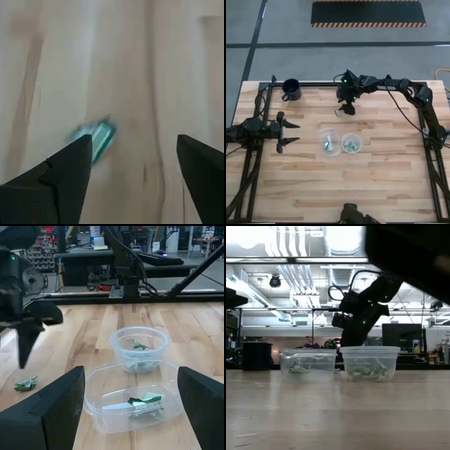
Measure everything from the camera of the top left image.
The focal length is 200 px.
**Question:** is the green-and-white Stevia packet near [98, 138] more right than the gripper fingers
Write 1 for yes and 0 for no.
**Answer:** 0

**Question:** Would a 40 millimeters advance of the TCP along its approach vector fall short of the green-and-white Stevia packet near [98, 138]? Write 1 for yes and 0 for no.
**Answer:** 0

